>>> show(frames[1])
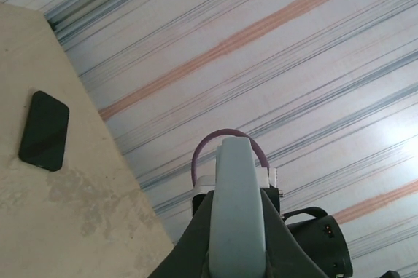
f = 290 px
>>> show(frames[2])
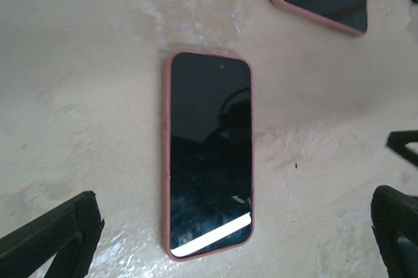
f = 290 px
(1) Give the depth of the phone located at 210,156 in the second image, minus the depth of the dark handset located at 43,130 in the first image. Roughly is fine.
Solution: -29 cm
